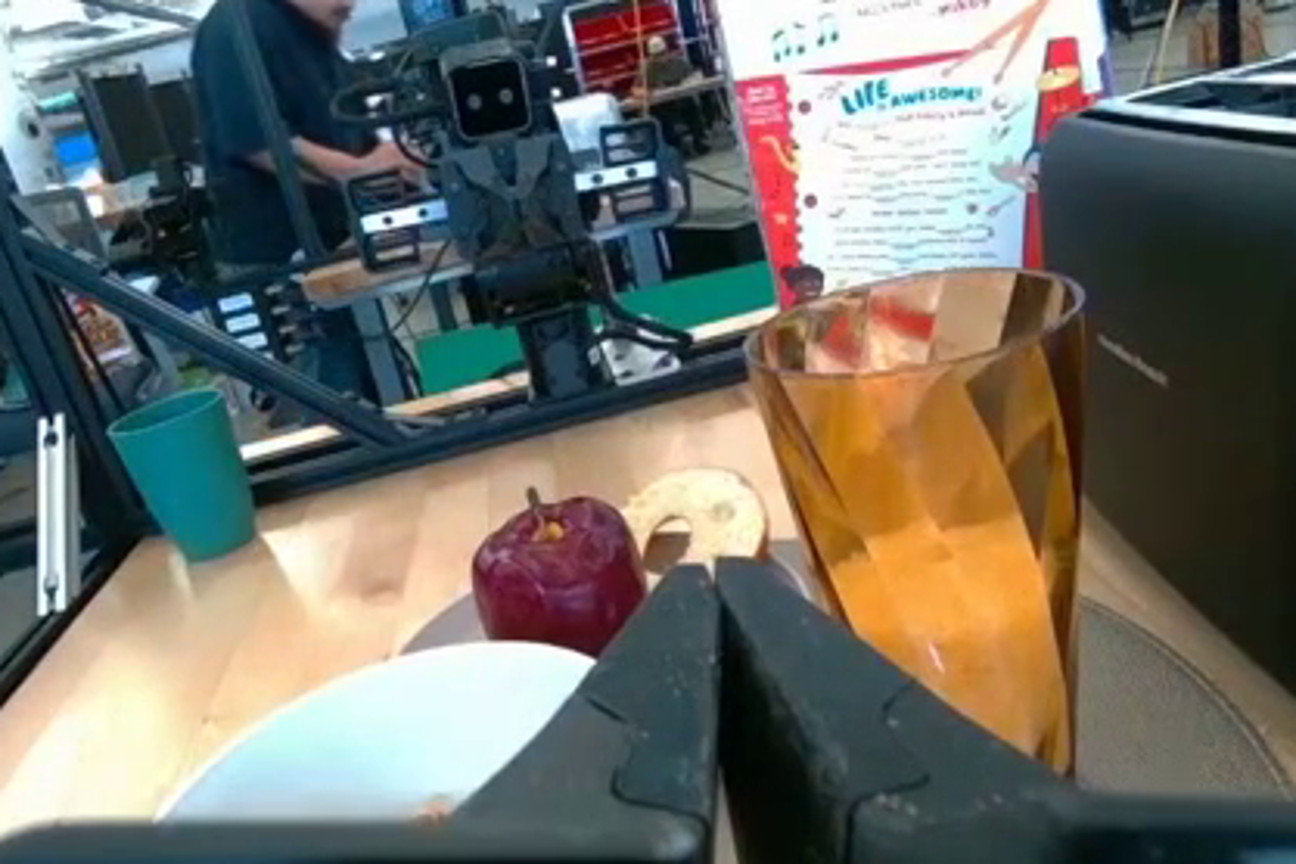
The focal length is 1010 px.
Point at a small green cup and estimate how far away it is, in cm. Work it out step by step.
Position in the image: (175, 436)
Opposite edges: (148, 499), (237, 454)
Size in pixels = √((237 - 148)² + (499 - 454)²) = 100 px
Real size ≈ 6.5 cm
Depth = focal length · real size / size in pixels = 1010 · 6.5 / 100 = 65.7 cm
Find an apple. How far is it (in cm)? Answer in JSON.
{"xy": [560, 582], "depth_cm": 37.0}
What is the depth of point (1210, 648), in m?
0.353
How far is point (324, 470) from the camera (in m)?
0.763
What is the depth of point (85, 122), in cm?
438.4
